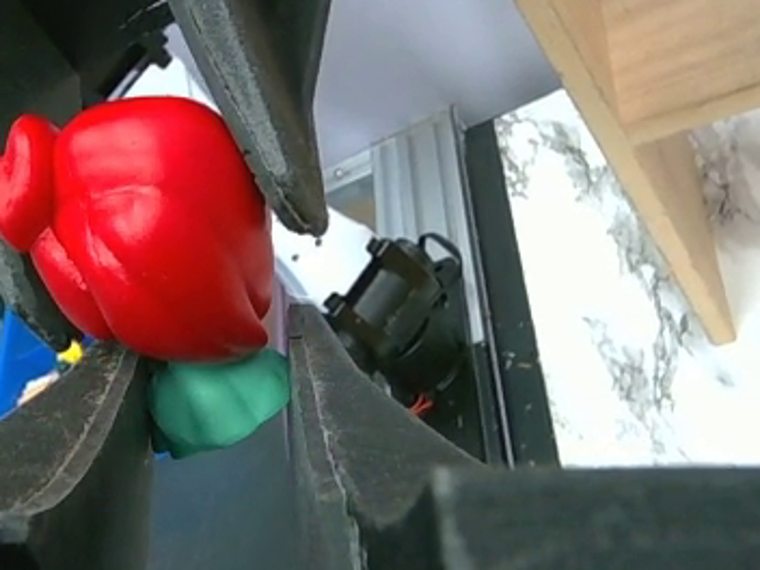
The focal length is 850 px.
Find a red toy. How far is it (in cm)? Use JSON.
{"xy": [137, 210], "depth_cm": 10.5}
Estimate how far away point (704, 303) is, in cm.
51.8
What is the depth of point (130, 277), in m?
0.105
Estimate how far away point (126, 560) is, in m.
0.097
